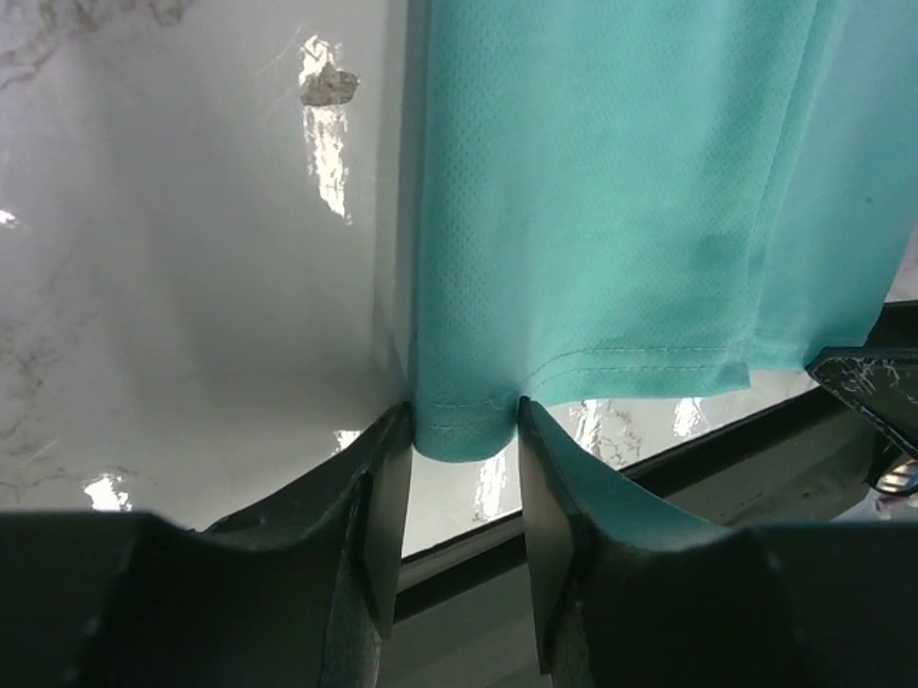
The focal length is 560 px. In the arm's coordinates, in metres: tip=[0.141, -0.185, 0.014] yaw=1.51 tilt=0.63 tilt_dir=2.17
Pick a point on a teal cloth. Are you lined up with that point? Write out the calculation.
Teal cloth: pixel (670, 187)
Going straight down, the gripper lands at: (460, 416)
Gap right in the picture ≈ 0.066 m
Gap up in the picture ≈ 0.053 m
Picture right, in the arm's axes = (cos(yaw), sin(yaw)) = (cos(1.51), sin(1.51)) = (0.061, 0.998)
Picture up, in the arm's axes = (-sin(yaw), cos(yaw)) = (-0.998, 0.061)
Move = gap right · picture right + gap up · picture up = 0.066 · (0.061, 0.998) + 0.053 · (-0.998, 0.061) = (-0.049, 0.069) m
New position = tip + move = (0.141, -0.185) + (-0.049, 0.069) = (0.092, -0.116) m
Length of the move = √((-0.049)² + 0.069²) = 0.085 m
Lined up (within 0.02 m)? 0.085 ≥ 0.02, so no
